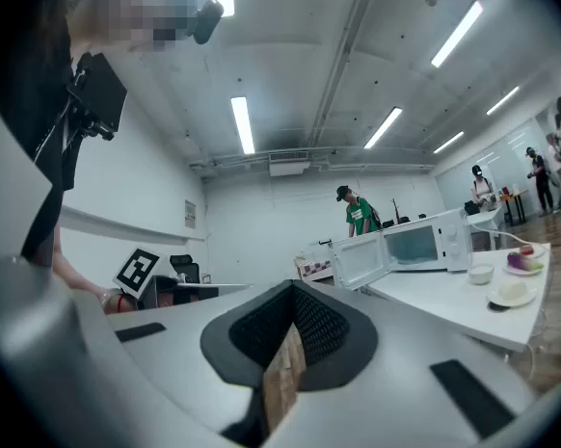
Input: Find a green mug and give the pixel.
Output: Green mug not found.
